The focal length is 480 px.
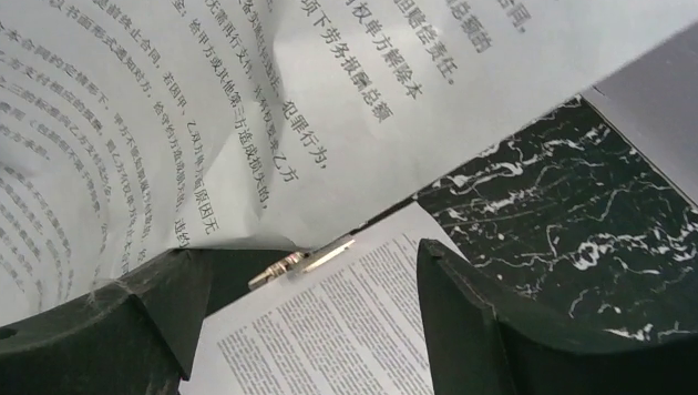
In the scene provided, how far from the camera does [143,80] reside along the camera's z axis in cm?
12.7

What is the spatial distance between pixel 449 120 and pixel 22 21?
11.7 cm

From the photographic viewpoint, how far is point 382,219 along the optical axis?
0.517m

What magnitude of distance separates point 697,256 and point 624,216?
0.088 meters

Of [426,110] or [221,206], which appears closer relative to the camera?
[426,110]

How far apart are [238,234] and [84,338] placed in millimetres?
51

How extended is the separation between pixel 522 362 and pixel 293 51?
2.86 inches

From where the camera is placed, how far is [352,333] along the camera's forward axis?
0.443 m

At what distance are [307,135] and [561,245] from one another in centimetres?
49.8

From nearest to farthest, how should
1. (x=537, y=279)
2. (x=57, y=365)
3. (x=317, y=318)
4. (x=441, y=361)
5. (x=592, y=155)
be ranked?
1. (x=57, y=365)
2. (x=441, y=361)
3. (x=317, y=318)
4. (x=537, y=279)
5. (x=592, y=155)

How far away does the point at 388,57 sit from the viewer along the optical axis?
9.7 cm

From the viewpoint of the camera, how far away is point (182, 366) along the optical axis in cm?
11.9

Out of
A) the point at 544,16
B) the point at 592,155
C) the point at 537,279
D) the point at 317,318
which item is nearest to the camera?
the point at 544,16

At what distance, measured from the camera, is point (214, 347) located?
1.366ft

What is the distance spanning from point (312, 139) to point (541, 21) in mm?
50

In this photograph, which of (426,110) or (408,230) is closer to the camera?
(426,110)

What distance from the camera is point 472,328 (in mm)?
93

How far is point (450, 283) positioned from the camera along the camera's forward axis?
108 mm

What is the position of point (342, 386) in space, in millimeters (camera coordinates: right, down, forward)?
(-6, 163, 417)

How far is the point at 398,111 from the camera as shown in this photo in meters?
0.099

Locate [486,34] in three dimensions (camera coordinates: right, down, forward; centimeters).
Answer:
(2.6, -3.1, 9.1)

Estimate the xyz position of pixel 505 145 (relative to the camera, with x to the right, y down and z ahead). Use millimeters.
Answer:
(195, -64, 604)

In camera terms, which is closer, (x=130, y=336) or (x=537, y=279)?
(x=130, y=336)
